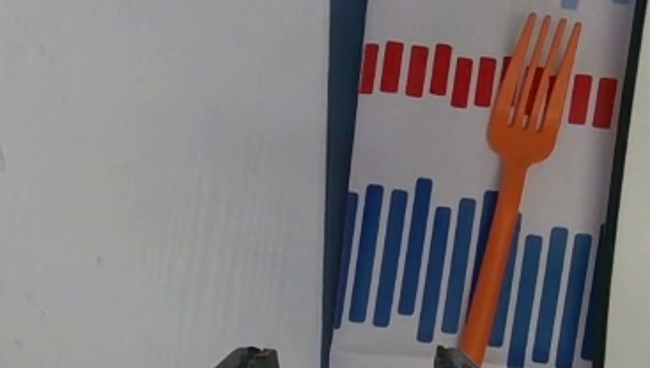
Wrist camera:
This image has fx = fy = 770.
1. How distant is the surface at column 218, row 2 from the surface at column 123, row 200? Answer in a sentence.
The distance from the surface at column 123, row 200 to the surface at column 218, row 2 is 8.1 cm.
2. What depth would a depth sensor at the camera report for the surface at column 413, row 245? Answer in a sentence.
Looking through the camera, the surface at column 413, row 245 is about 26.5 cm away.
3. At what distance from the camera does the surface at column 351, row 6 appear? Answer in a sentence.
The range from the camera to the surface at column 351, row 6 is 27.6 cm.
